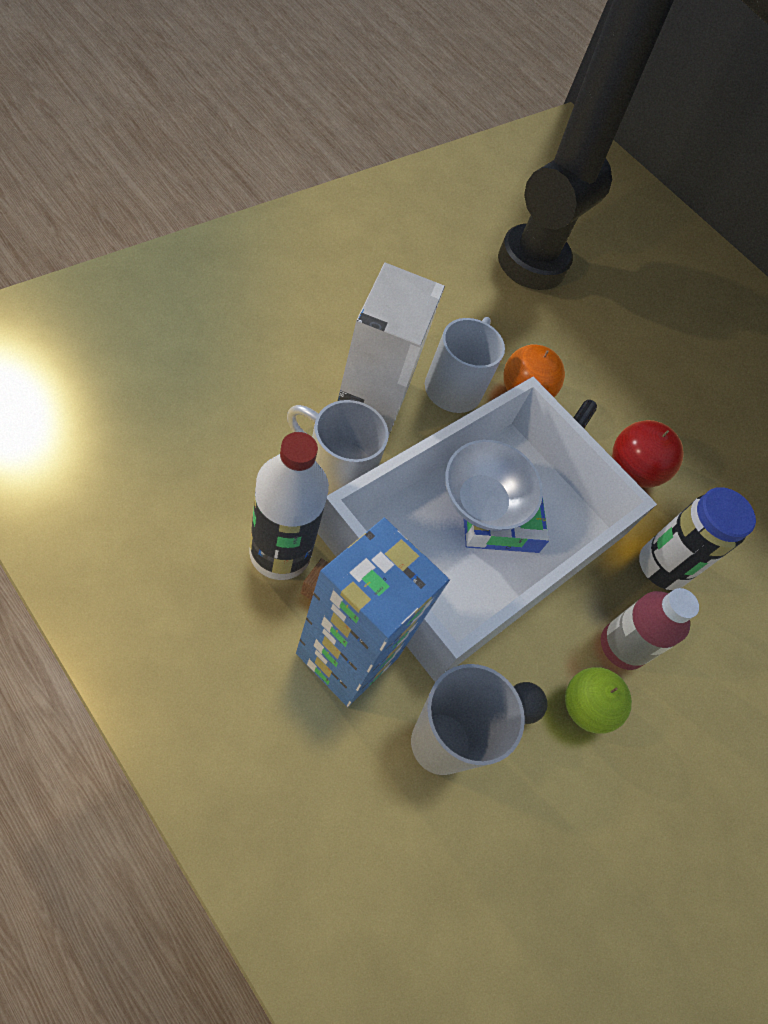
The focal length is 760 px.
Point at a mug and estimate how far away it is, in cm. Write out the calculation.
Location: (459, 377)
Endpoints: (441, 407), (486, 317)
Size in pixels = √((486 - 441)² + (407 - 317)²) = 101 px
Physical size ≈ 11.8 cm
Depth = focal length × physical size / size in pixels = 760 × 11.8 / 101 = 88.8 cm
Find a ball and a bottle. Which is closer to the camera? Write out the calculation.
Ball: at (532, 701), depth ≈ 71.7 cm
Bottle: at (288, 508), depth ≈ 64.8 cm
Depths: 64.8 < 71.7
Closer to the camera: bottle
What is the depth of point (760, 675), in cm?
82.6
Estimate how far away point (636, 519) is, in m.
0.80
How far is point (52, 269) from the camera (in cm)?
197.9
